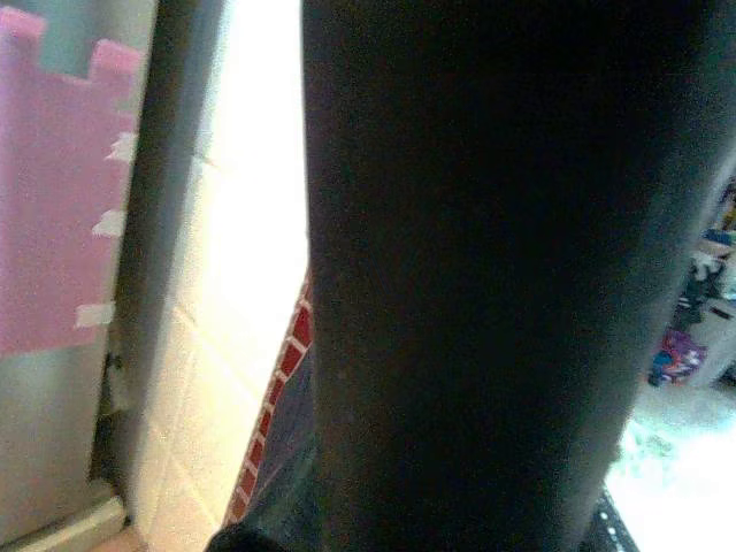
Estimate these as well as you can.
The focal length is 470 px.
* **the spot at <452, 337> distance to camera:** 6.1cm
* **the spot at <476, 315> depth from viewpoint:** 5.9cm
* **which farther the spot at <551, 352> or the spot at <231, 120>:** the spot at <231, 120>
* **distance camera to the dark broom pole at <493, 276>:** 5.8cm
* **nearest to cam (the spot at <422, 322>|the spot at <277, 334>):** the spot at <422, 322>
